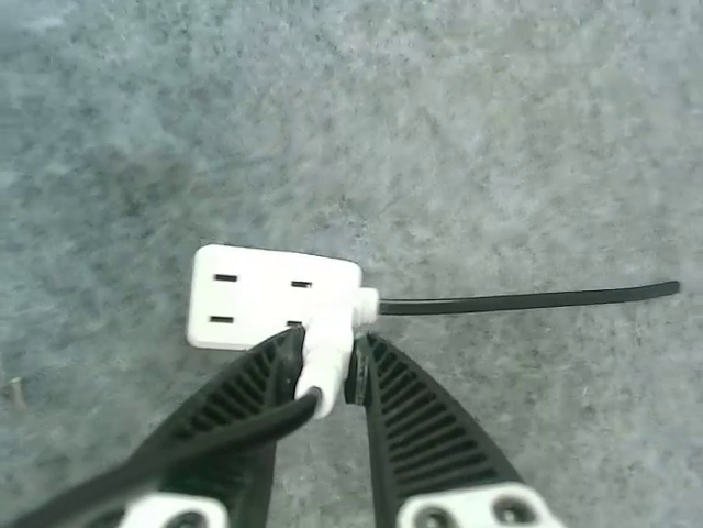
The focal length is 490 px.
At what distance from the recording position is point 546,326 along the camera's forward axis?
19.1 cm

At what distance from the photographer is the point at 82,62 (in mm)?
156

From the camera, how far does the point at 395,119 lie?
0.180 m

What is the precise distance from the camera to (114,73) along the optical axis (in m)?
0.158

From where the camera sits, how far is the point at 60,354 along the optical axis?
15.2cm

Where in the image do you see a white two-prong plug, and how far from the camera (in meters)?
(331, 350), 0.119 meters

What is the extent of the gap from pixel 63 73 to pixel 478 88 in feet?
0.464

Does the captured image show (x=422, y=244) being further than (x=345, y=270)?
Yes

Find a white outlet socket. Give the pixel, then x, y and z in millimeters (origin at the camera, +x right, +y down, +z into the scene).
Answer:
(269, 295), at (-27, 9, 144)

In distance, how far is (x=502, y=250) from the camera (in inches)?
7.40

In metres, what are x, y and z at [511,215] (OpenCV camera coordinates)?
(0.057, -0.019, 0.190)

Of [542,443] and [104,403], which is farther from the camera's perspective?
[542,443]

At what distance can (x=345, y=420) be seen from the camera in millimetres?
171

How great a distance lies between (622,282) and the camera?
200 mm

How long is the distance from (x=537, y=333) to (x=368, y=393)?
101 mm

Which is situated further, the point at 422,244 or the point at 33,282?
the point at 422,244

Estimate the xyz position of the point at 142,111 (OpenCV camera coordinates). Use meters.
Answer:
(-0.071, -0.049, 0.160)

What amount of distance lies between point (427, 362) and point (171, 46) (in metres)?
0.138

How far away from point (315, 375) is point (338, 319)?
2.2 centimetres
